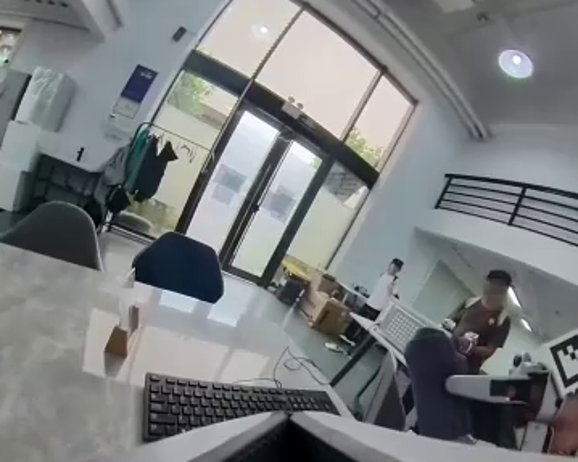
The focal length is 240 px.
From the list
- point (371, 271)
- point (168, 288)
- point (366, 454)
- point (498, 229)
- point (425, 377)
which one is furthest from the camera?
point (371, 271)

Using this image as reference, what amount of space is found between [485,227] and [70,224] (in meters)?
4.76

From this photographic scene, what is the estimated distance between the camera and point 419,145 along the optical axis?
169.16 inches

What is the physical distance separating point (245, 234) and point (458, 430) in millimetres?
3736

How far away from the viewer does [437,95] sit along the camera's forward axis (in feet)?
13.76

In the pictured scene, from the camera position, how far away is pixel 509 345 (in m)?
4.04

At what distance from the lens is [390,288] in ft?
11.36

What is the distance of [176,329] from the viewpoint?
53.4cm

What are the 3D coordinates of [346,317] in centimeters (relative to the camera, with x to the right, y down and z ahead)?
(89.8, 130.0, 347.8)

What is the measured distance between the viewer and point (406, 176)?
4285 mm

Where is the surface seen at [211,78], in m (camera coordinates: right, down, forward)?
(-1.024, -2.146, 3.169)

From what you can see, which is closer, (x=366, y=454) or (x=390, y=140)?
(x=366, y=454)

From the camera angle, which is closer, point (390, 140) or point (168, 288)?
point (168, 288)

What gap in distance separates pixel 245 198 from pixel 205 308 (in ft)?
10.23

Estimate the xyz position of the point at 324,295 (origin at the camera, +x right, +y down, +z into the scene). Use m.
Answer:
(0.536, 0.949, 3.521)

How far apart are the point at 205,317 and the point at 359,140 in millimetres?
4307

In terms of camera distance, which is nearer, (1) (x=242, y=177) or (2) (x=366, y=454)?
(2) (x=366, y=454)

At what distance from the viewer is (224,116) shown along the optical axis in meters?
3.36

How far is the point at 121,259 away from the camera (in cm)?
245.4

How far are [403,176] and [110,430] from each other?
190.33 inches

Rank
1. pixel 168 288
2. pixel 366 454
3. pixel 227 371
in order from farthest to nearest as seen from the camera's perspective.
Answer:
pixel 168 288, pixel 227 371, pixel 366 454

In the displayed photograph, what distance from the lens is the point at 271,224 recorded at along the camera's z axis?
3.96m

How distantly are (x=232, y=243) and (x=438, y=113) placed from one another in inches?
181.58
